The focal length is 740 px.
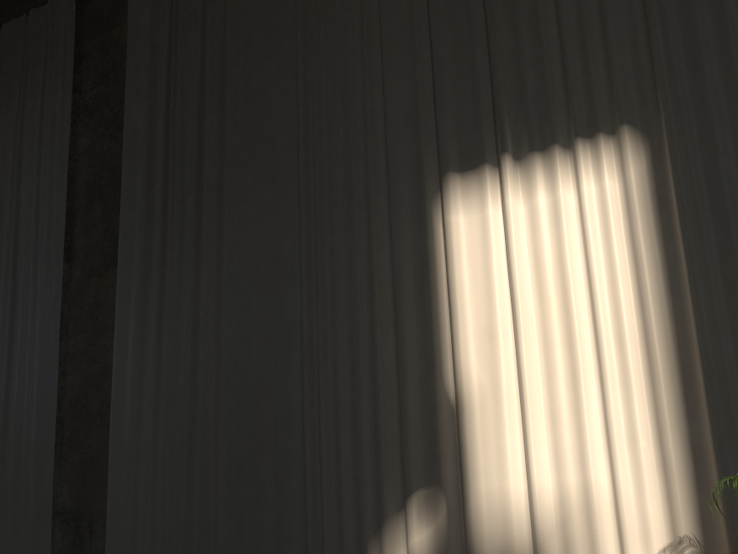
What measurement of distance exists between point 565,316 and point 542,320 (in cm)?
20

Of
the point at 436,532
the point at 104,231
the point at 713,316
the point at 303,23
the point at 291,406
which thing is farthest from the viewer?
the point at 104,231

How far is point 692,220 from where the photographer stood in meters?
5.88

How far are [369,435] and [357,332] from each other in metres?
0.98

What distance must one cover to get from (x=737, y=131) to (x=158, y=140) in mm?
6240

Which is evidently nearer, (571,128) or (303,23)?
(571,128)

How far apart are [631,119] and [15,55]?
872 centimetres

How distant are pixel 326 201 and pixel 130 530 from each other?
4.01 m

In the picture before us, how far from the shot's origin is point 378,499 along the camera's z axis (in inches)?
252

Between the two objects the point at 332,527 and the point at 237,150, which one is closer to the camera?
the point at 332,527

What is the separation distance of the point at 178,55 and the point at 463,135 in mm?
4086

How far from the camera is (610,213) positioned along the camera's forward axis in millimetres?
6181

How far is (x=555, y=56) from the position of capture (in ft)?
22.7

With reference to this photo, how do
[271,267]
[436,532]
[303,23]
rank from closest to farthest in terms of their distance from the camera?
1. [436,532]
2. [271,267]
3. [303,23]

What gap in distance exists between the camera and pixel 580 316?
6.06 meters

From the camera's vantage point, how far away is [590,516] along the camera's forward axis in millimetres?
5494

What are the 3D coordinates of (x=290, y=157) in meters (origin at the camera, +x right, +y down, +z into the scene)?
(-0.82, -1.23, 8.02)

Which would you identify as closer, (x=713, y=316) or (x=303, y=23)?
(x=713, y=316)

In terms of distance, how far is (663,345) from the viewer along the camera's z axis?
5.65m

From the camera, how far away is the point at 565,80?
6801 millimetres

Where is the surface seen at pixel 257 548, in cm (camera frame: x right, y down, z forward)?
(-108, 259, 684)

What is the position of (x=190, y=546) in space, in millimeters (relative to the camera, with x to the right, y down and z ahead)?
(-1810, 2707, 7247)

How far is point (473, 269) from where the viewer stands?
21.8 ft
